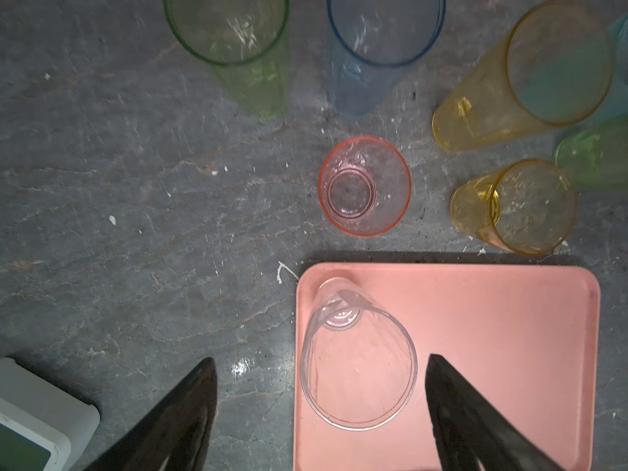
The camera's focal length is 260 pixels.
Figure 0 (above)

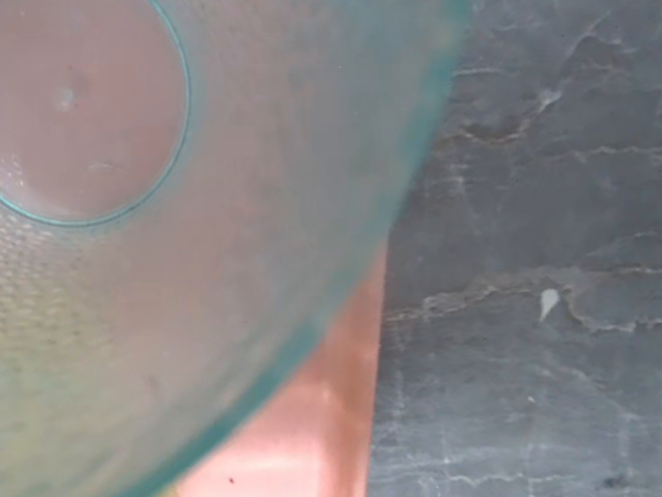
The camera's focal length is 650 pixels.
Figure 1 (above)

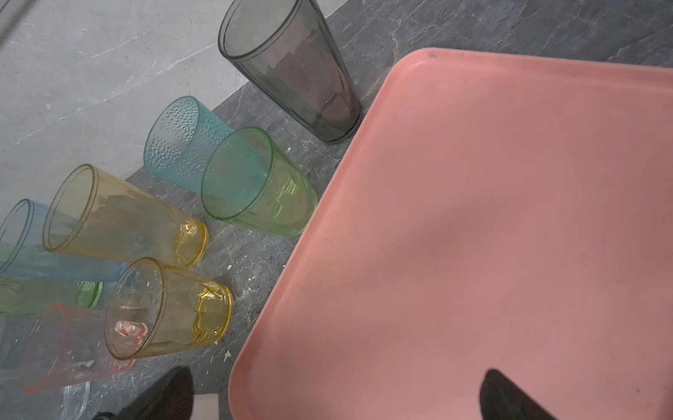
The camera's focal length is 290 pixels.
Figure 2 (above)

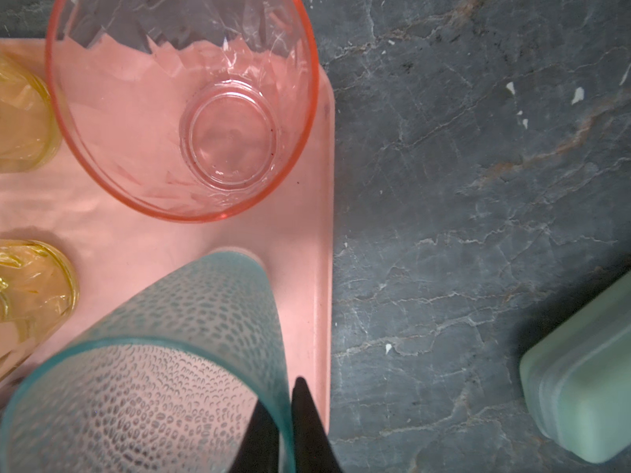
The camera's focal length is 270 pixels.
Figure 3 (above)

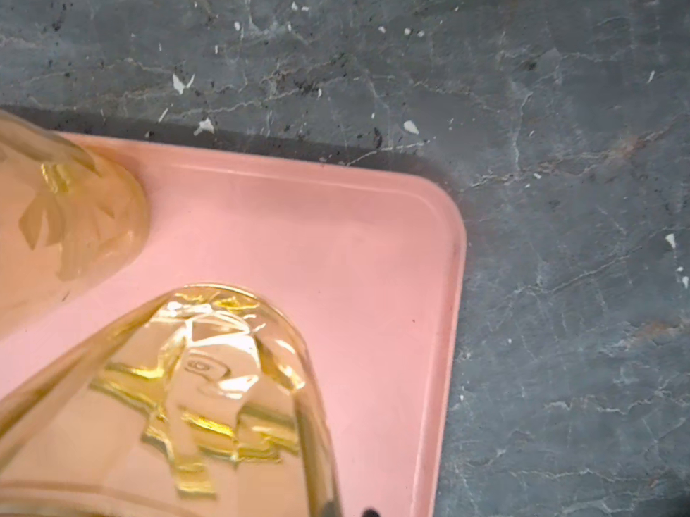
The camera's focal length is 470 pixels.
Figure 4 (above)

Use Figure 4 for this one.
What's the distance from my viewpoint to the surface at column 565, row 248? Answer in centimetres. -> Roughly 26.9 cm
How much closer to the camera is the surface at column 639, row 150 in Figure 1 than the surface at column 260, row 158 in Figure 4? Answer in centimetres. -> 7.1 cm
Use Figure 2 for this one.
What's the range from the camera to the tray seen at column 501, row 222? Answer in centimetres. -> Roughly 22.7 cm
